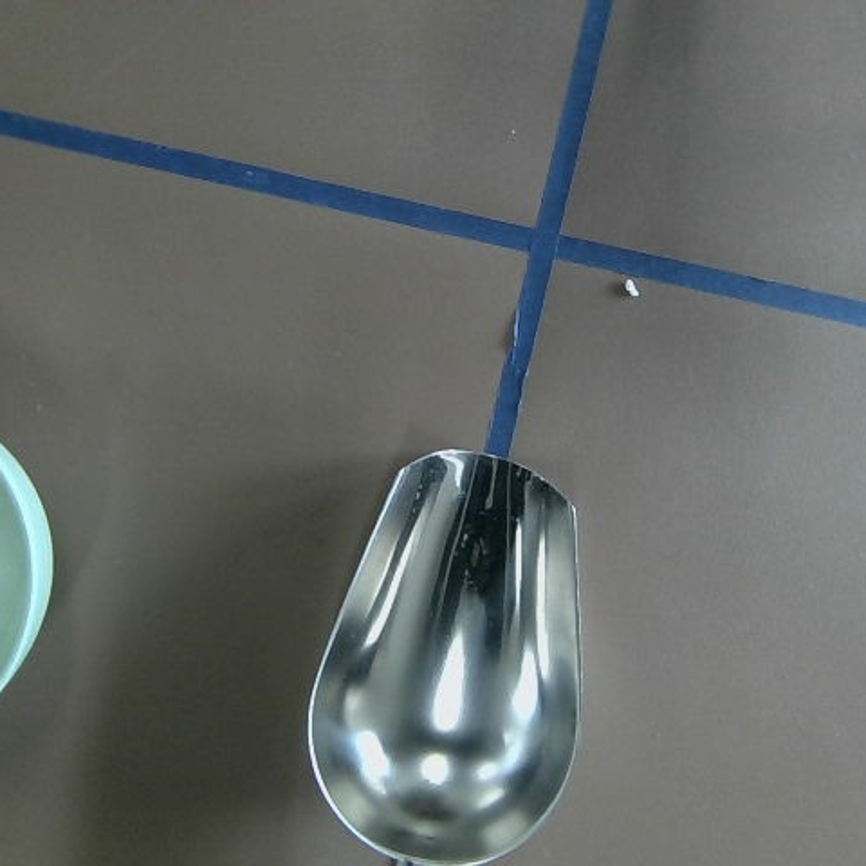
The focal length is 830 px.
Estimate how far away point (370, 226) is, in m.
0.339
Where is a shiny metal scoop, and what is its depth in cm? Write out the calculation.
Pixel: (442, 708)
Edges: (334, 629), (577, 690)
Size in pixels = √((577 − 334)² + (690 − 629)²) = 251 px
Actual size ≈ 9.5 cm
Distance = focal length × actual size ÷ size in pixels = 830 × 9.5 ÷ 251 = 31.4 cm
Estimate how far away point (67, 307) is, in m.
0.339
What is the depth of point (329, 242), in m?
0.339
